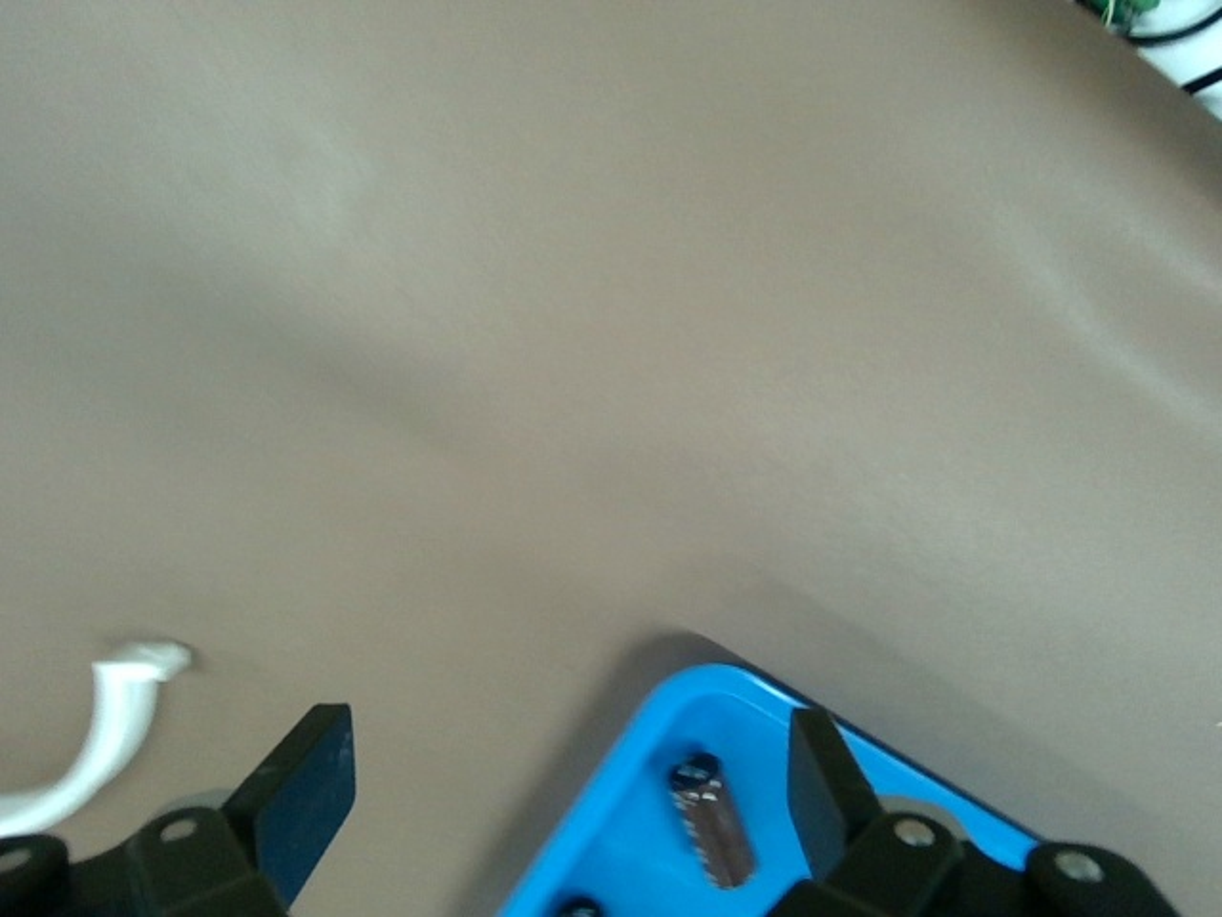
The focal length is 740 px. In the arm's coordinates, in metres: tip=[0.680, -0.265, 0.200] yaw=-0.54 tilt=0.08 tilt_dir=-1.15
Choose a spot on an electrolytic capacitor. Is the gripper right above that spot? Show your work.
Electrolytic capacitor: pixel (701, 797)
Where the gripper would land: (568, 537)
Error right in the picture ≈ 0.061 m
Error up in the picture ≈ -0.128 m
Picture right, in the arm's axes = (cos(yaw), sin(yaw)) = (cos(-0.54), sin(-0.54)) = (0.858, -0.514)
Picture up, in the arm's axes = (-sin(yaw), cos(yaw)) = (0.514, 0.858)
Move = error right * picture right + error up * picture up = 0.061 * (0.858, -0.514) + (-0.128) * (0.514, 0.858) = (-0.013, -0.141) m
New position = tip + move = (0.680, -0.265) + (-0.013, -0.141) = (0.667, -0.406) m
Distance to move = sqrt((-0.013)^2 + (-0.141)^2) = 0.142 m
Lined up (within 0.02 m)? 0.142 >= 0.02, so no
